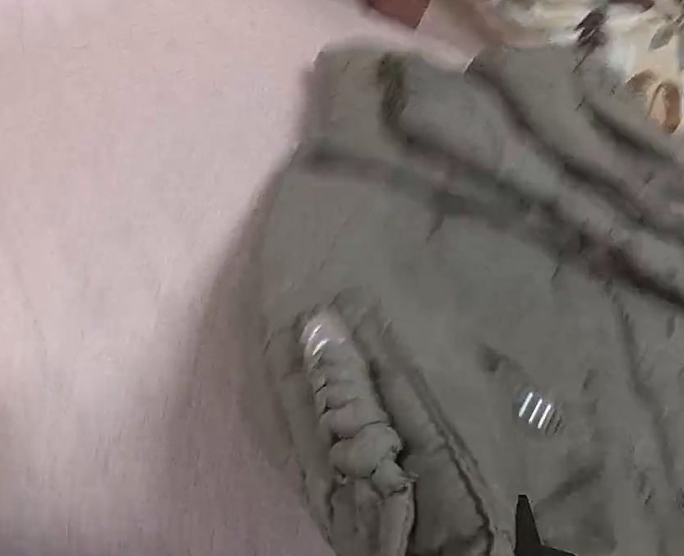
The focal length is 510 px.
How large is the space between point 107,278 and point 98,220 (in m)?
0.045

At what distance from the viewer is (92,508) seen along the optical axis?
0.177 meters

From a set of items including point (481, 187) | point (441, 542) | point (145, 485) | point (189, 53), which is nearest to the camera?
point (441, 542)

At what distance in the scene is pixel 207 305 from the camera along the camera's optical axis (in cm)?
25.9

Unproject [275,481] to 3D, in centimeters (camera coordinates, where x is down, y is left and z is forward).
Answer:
(8.8, 3.2, 21.1)

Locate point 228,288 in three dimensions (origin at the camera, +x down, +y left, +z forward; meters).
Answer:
(0.004, 0.061, 0.270)

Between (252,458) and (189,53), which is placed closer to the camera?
(252,458)

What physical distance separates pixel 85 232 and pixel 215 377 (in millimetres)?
118

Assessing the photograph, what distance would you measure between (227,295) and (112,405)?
0.085 m

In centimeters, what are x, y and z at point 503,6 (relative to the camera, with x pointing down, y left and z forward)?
(-39.4, -19.9, 62.0)

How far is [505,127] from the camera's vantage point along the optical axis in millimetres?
324

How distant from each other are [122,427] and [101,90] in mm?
281

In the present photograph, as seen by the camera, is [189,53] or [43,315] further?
[189,53]

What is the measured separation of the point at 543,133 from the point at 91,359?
307mm

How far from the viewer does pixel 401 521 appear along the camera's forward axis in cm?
9.6

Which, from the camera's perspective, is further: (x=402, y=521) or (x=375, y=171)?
(x=375, y=171)

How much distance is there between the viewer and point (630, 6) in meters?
0.629

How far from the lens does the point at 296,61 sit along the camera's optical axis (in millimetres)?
477

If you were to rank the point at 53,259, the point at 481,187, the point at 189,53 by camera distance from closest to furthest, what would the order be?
1. the point at 53,259
2. the point at 481,187
3. the point at 189,53

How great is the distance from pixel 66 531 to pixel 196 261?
0.155 m

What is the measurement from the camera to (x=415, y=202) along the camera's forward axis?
0.282 m

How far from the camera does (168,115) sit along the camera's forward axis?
1.165ft

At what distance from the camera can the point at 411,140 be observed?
0.313 meters
